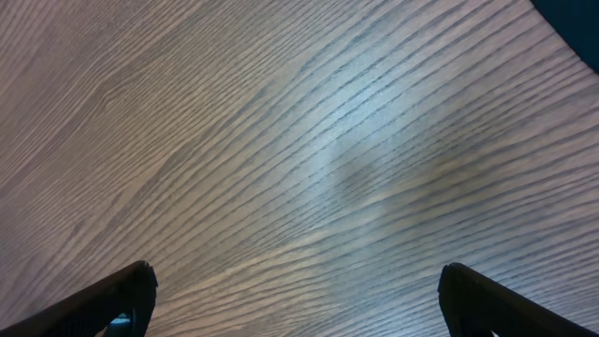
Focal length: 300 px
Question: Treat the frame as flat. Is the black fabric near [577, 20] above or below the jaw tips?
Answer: Above

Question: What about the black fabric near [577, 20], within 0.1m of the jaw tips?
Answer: No

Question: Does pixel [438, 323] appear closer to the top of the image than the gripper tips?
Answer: No

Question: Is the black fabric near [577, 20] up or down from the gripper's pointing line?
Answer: Up

